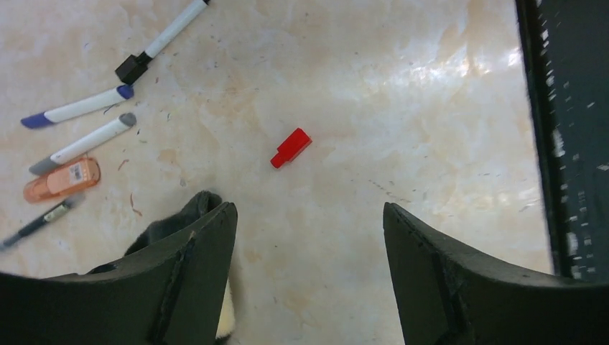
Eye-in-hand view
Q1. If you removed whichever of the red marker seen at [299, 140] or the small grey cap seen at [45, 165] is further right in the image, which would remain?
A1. the small grey cap

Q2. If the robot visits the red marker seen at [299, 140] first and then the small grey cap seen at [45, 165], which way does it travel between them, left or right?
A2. left

